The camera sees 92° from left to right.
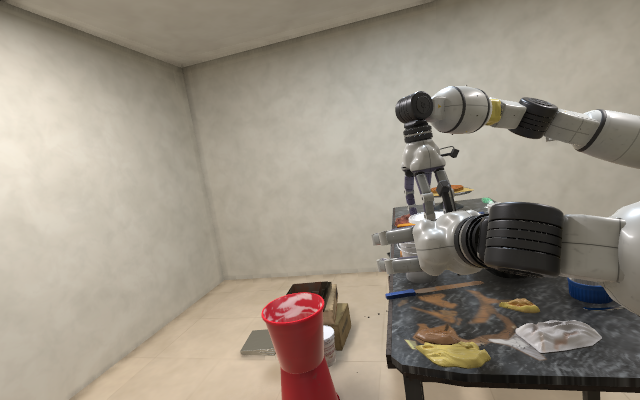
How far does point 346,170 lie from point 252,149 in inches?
45.45

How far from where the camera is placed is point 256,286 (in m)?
3.706

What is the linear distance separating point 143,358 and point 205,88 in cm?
288.0

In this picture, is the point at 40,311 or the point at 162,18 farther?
the point at 162,18

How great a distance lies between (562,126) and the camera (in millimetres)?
1037

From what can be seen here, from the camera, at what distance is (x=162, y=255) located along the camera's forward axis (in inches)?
123.12

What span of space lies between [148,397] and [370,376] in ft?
4.793

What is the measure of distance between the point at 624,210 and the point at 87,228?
2992 millimetres

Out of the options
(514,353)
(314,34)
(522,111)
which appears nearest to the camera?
(514,353)

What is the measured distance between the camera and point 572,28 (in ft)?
9.197

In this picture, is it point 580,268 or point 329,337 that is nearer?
point 580,268

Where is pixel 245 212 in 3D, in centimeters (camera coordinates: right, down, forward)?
(-92.4, 15.5, 387.1)

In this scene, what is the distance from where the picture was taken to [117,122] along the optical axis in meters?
2.799

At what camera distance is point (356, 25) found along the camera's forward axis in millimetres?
3223

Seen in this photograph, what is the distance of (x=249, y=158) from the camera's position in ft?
12.278

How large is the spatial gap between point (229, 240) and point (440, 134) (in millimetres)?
2786

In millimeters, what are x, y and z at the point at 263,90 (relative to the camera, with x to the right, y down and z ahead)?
(-646, -1251, 3567)

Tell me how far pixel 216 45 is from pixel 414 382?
352.9 centimetres

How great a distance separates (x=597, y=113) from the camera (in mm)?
1023

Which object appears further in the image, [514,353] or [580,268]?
[514,353]

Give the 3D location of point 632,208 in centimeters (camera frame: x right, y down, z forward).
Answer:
(35.4, 1.0, 35.3)

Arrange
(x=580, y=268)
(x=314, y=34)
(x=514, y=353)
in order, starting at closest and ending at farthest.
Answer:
(x=580, y=268) < (x=514, y=353) < (x=314, y=34)

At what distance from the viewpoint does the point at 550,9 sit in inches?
110.97
